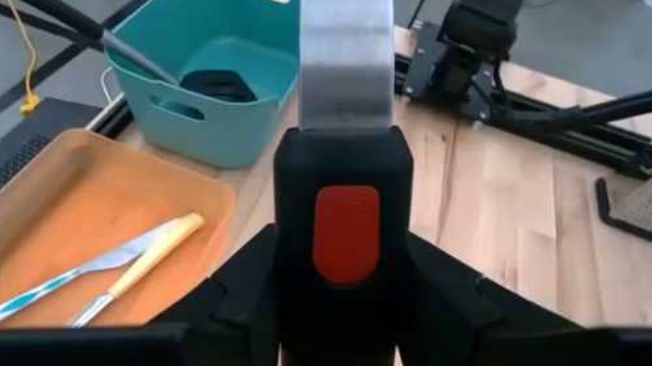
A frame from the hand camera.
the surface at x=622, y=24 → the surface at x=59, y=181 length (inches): 136.8
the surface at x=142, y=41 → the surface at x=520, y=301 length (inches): 19.2
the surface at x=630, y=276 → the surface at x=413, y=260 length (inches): 21.3
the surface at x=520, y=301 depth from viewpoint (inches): 2.7
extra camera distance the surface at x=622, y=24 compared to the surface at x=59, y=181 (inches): 97.4
